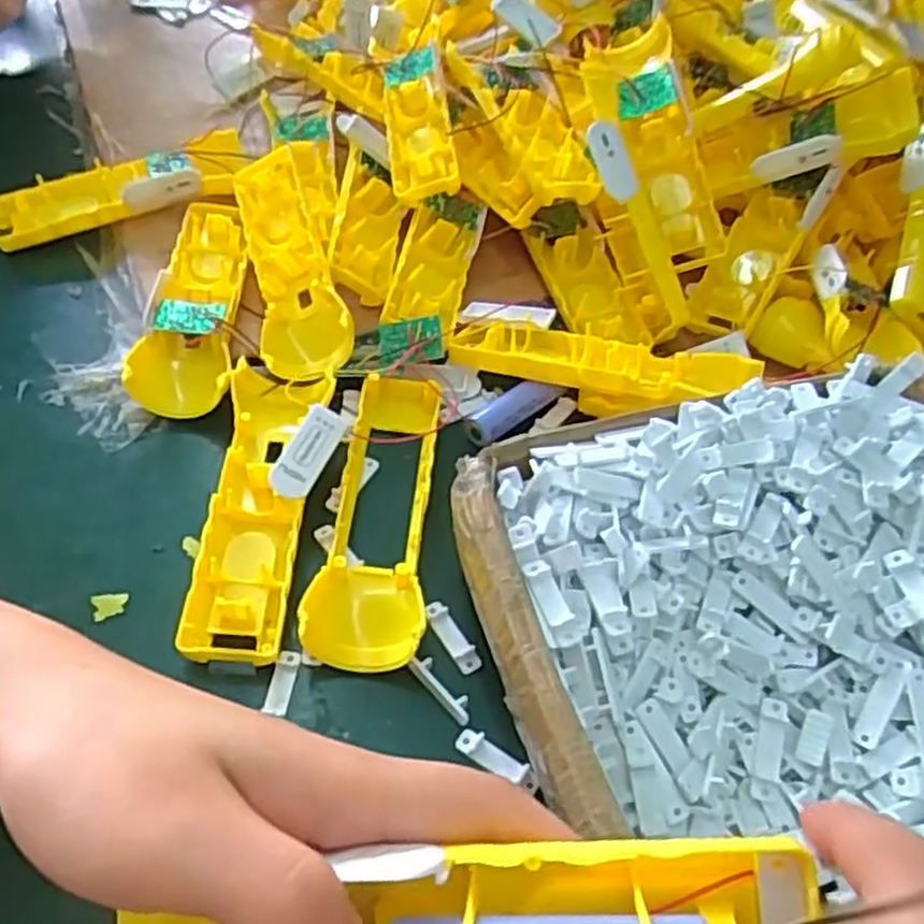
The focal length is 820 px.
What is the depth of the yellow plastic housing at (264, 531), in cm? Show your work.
Endpoints: (282, 383), (224, 662)
Actual span ≈ 13.6 cm
Apparent span = √((282 - 224)² + (662 - 383)²) = 285 px
Distance = focal length · actual span / apparent span = 820 · 13.6 / 285 = 39.1 cm
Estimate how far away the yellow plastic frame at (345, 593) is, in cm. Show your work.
Endpoints: (377, 374), (358, 674)
Actual span ≈ 14.7 cm
Apparent span = √((377 - 358)² + (674 - 374)²) = 301 px
Distance = focal length · actual span / apparent span = 820 · 14.7 / 301 = 40.0 cm
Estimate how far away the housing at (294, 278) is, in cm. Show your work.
Endpoints: (277, 148), (313, 379)
Actual span ≈ 13.5 cm
Apparent span = √((313 - 277)² + (379 - 148)²) = 234 px
Distance = focal length · actual span / apparent span = 820 · 13.5 / 234 = 47.3 cm
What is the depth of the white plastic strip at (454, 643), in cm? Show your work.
Endpoints: (429, 604), (476, 671)
Actual span ≈ 3.7 cm
Apparent span = √((476 - 429)² + (671 - 604)²) = 82 px
Distance = focal length · actual span / apparent span = 820 · 3.7 / 82 = 37.0 cm
